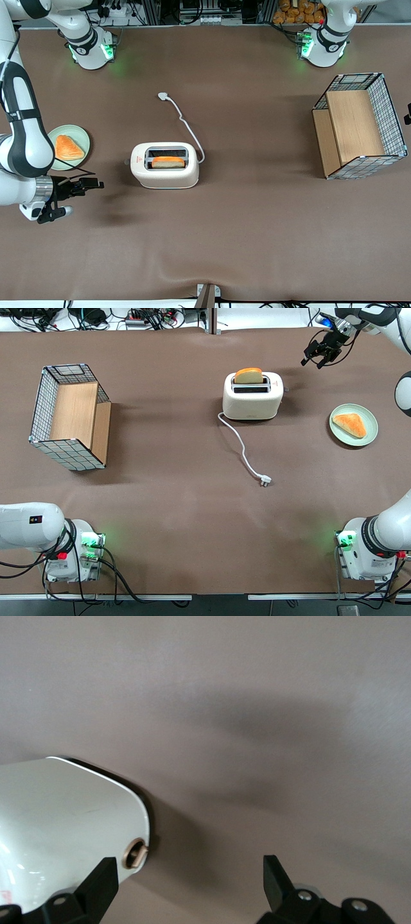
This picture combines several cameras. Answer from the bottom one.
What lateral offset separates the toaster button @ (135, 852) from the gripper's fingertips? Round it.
8 centimeters left, more or less.
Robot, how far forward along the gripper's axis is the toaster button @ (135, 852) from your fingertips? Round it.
14 centimeters from the fingertips.
